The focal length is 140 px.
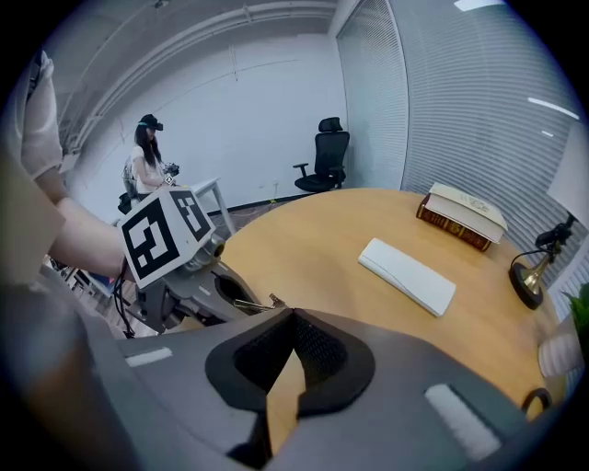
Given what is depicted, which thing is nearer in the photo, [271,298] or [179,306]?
[179,306]

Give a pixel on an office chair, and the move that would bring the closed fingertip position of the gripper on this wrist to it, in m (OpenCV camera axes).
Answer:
(324,166), offset (0.408, -1.008, 1.605)

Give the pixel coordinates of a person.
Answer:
(147, 156)

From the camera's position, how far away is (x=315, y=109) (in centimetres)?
148.7

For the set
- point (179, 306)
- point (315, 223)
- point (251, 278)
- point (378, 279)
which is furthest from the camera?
point (315, 223)

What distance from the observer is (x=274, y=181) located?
2.15 metres

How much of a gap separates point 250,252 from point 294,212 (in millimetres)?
195

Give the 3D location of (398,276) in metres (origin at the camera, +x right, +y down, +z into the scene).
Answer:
(0.163, 0.060, 0.183)

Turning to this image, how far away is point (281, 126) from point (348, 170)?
115.8cm

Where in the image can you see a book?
(460, 217)

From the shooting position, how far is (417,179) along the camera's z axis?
0.71 metres

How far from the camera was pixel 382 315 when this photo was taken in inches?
6.28

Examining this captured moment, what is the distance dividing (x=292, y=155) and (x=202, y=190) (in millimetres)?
1418

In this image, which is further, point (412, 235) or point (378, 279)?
point (412, 235)

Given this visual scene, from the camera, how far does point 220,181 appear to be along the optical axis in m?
2.08

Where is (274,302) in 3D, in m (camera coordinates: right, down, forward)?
(-0.030, 0.099, 0.201)

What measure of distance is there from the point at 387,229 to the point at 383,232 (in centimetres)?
1.9

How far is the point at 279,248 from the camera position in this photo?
11.99 inches

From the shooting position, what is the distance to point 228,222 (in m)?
1.46

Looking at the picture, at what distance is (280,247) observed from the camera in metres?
0.31
